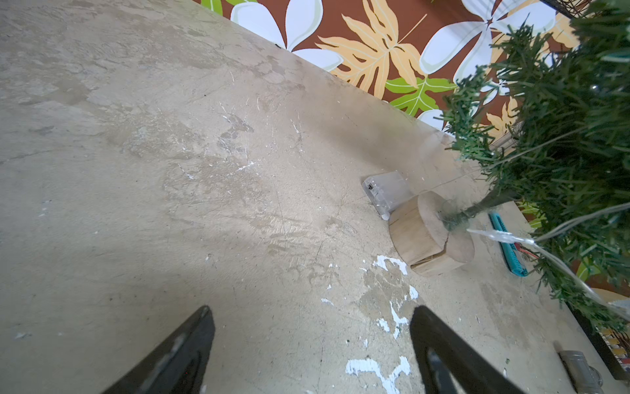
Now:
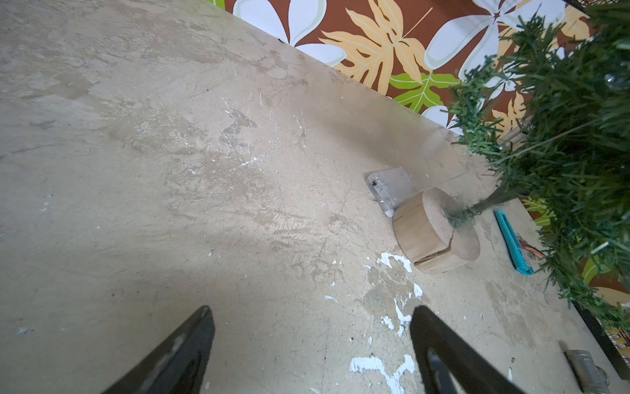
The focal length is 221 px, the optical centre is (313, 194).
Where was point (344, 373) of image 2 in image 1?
[340, 375]
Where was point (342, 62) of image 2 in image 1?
[338, 67]
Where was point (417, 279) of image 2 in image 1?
[413, 282]
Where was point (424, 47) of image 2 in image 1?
[419, 52]
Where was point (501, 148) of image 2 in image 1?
[493, 153]
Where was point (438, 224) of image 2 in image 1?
[433, 227]
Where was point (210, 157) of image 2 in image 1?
[207, 162]
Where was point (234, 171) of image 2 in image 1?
[231, 176]
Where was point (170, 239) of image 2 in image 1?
[167, 243]
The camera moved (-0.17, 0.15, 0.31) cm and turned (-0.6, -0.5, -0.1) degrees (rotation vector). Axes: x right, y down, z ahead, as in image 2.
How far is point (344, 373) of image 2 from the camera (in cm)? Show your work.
Match in image 1: (340, 375)
Lens distortion: small, but non-square pixels can throw off triangulation
Depth by eye ≈ 17.2 cm
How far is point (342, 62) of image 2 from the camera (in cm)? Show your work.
Match in image 1: (338, 67)
Lens distortion: small, but non-square pixels can throw off triangulation
Depth by eye ≈ 48.3 cm
